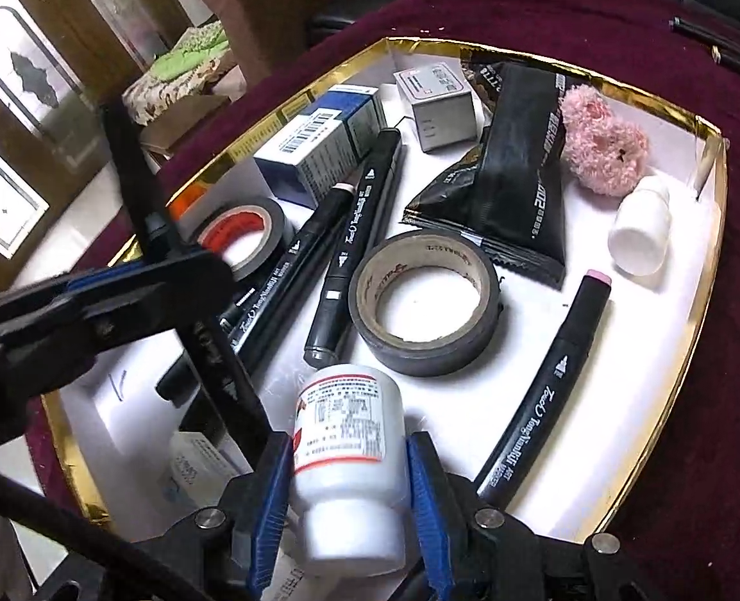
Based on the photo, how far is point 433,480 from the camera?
89 millimetres

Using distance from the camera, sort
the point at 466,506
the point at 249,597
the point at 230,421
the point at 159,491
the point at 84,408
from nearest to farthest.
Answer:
the point at 249,597 < the point at 466,506 < the point at 230,421 < the point at 159,491 < the point at 84,408

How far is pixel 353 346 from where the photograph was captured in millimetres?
161

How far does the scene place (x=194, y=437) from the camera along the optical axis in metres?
0.144

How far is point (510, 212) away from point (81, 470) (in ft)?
0.683

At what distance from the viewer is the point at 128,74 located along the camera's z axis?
221.3 cm

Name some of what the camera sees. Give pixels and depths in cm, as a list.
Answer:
- white pill bottle [347, 417]: 10.2 cm
- grey tape roll [424, 314]: 15.9 cm
- black sachet [521, 180]: 15.3 cm
- pink plush [604, 148]: 15.3 cm
- small white bottle [642, 234]: 13.5 cm

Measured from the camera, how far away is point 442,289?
0.534 ft

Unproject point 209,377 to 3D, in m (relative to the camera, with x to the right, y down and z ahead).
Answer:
(-0.047, 0.022, 0.107)

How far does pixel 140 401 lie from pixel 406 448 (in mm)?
146

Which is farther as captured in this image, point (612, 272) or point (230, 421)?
point (612, 272)

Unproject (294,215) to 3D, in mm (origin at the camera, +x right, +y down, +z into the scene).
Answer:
(-41, -47, 212)

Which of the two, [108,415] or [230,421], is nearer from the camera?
[230,421]

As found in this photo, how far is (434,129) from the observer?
20.4 cm

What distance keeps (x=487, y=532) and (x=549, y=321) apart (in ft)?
0.318

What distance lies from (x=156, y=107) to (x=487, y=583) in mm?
2268

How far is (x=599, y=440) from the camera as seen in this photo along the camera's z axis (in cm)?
11.5

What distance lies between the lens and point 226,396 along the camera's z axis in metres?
0.109
